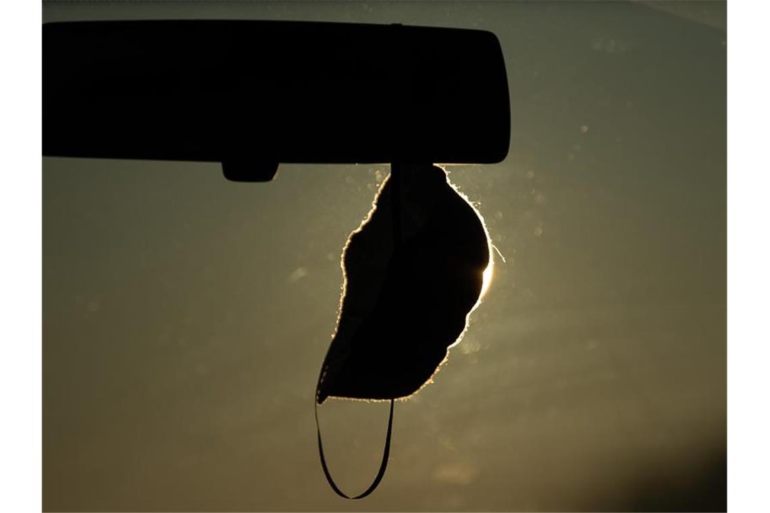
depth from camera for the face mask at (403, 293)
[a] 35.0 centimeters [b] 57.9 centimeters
b
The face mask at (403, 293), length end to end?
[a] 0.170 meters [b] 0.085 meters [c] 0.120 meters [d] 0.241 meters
a
